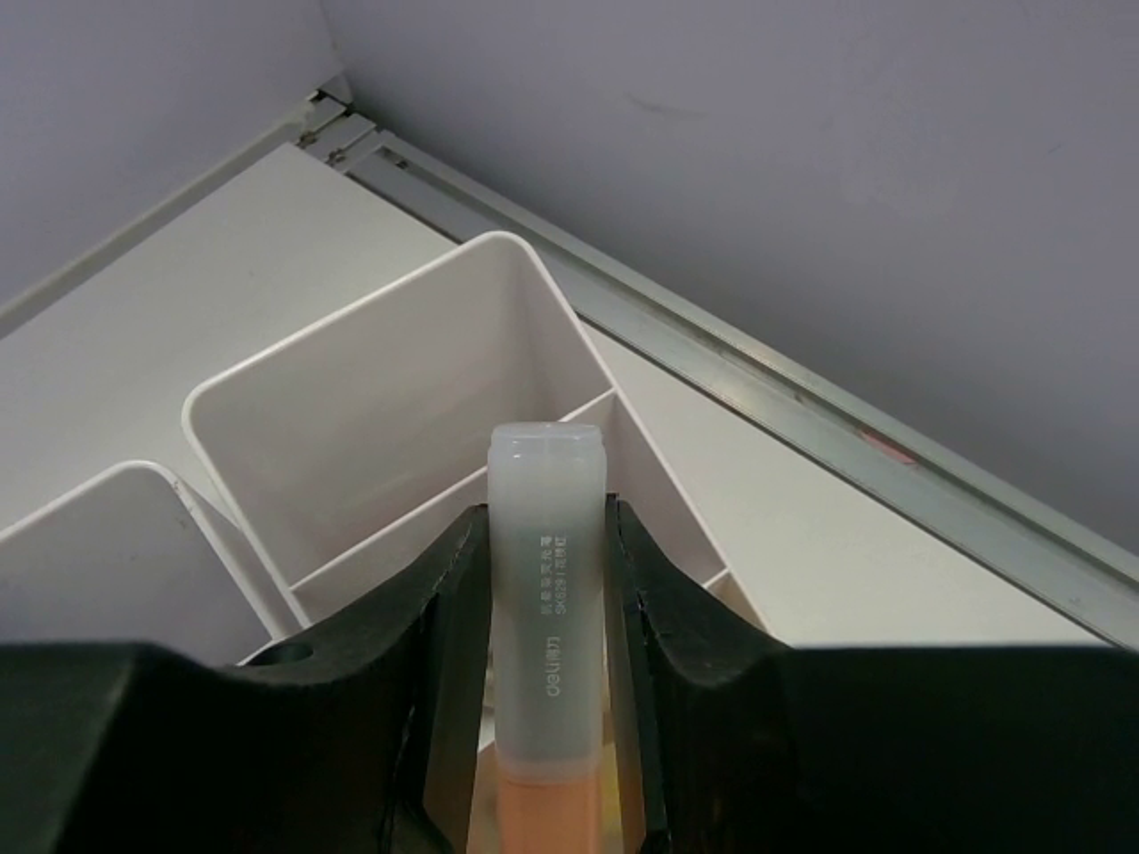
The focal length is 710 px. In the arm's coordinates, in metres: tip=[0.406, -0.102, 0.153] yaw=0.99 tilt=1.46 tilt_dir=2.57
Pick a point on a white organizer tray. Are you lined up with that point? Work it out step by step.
White organizer tray: at (342, 443)
Spot straight below the gripper: (548, 522)
Gap right in the picture ≈ -0.062 m
Gap up in the picture ≈ 0.040 m
Picture right, in the arm's axes = (cos(yaw), sin(yaw)) = (cos(0.99), sin(0.99)) = (0.549, 0.836)
Picture up, in the arm's axes = (-sin(yaw), cos(yaw)) = (-0.836, 0.549)
Move = gap right × picture right + gap up × picture up = -0.062 × (0.549, 0.836) + 0.040 × (-0.836, 0.549) = (-0.067, -0.030) m
Target = tip + move = (0.406, -0.102) + (-0.067, -0.030) = (0.339, -0.132) m
Length of the move = √((-0.067)² + (-0.030)²) = 0.073 m
Lined up (within 0.02 m)? 0.073 ≥ 0.02, so no
